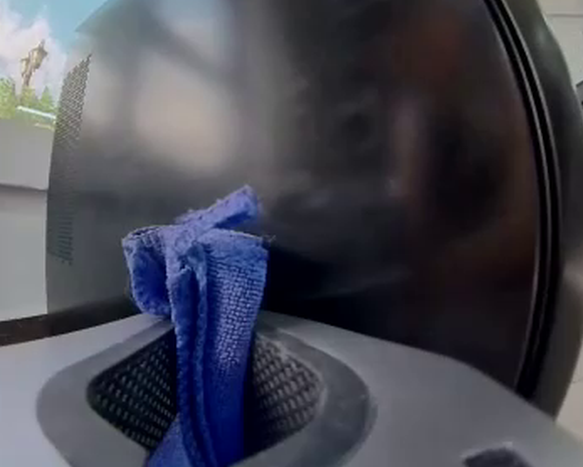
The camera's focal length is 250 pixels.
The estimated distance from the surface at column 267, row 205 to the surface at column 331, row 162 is 3.1 centimeters.
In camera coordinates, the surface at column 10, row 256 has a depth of 22.2 centimeters.
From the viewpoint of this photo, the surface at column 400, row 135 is 8.8 centimeters away.
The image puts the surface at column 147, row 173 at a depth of 12.7 centimeters.
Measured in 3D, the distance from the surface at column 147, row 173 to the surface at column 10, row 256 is 32.7 centimeters.
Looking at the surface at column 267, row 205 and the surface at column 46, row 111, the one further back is the surface at column 46, row 111.
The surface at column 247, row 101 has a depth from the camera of 10.5 centimeters.
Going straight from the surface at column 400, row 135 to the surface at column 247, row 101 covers 6.6 centimeters.
